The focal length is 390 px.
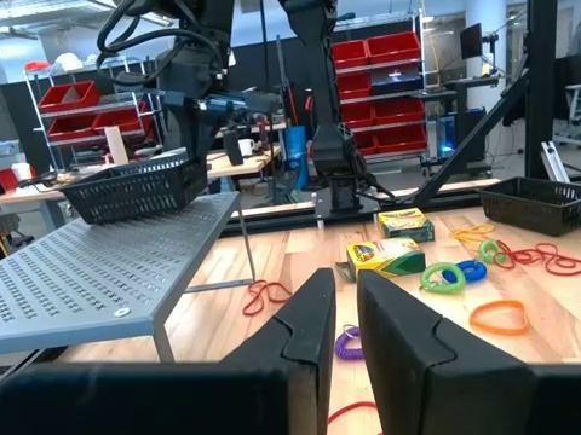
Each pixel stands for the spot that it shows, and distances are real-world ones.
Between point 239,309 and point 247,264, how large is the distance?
145 mm

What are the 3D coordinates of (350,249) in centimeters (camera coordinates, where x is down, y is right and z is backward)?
(4.7, 8.8, -56.8)

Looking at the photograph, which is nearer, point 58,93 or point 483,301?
point 483,301

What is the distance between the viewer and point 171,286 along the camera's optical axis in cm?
28.8

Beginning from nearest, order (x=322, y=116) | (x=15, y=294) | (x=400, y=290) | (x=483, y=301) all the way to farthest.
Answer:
(x=400, y=290)
(x=15, y=294)
(x=483, y=301)
(x=322, y=116)

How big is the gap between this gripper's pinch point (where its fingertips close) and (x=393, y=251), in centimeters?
44.9

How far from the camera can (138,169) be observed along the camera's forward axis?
1.769 ft

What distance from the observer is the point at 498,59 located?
3.792m

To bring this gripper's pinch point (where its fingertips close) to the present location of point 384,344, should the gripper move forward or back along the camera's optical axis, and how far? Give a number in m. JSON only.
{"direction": "back", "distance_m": 0.030}

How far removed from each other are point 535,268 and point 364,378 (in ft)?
0.940

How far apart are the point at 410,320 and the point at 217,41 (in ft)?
1.453

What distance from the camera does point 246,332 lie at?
18.12 inches

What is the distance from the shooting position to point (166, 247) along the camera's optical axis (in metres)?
0.370

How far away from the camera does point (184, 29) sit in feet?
1.425

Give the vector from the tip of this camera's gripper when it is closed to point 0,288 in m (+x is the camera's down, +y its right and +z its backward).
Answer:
(0.038, -0.251, -0.220)

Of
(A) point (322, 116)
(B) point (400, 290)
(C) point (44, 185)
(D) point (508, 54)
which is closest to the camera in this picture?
(B) point (400, 290)

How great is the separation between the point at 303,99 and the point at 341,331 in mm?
3538

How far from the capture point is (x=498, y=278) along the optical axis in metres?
0.473

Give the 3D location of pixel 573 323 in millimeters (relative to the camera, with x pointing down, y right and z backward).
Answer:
(106, 281, -371)

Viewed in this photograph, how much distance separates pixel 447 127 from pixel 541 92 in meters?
3.239

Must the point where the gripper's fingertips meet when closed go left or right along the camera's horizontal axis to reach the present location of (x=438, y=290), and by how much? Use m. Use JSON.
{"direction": "right", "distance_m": 0.164}

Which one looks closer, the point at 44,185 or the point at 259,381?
the point at 259,381

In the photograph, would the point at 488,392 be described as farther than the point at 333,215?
No

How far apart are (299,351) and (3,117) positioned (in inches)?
216.94

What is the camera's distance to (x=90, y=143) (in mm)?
4039

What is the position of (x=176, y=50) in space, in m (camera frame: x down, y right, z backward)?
(-0.181, -0.123, -0.431)

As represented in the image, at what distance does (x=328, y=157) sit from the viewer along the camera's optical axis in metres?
0.714
